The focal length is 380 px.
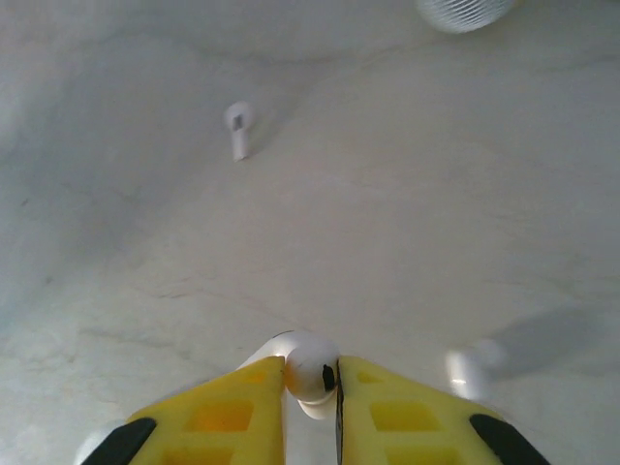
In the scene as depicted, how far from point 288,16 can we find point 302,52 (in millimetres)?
28

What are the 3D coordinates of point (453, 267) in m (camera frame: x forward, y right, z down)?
(0.182, 0.071, 0.016)

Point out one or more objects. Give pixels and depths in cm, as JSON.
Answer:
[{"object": "white earbud", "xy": [312, 366], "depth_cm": 8.5}]

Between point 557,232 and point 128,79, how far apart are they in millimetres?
269

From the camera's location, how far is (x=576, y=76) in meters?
0.183

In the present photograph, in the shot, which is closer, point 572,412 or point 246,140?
point 572,412

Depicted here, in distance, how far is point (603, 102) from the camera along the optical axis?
178 millimetres

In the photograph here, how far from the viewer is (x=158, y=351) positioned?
0.699 feet

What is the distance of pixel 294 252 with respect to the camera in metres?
0.203

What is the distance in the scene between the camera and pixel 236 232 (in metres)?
0.214

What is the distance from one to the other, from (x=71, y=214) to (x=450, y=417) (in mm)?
259

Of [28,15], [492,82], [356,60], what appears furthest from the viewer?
[28,15]

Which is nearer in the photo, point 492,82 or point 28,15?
point 492,82

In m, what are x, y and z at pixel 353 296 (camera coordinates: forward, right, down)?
(0.191, 0.024, 0.032)

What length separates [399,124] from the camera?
0.660 ft

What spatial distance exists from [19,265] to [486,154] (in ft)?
0.958

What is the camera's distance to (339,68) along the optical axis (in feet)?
0.709

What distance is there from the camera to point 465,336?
0.574 ft
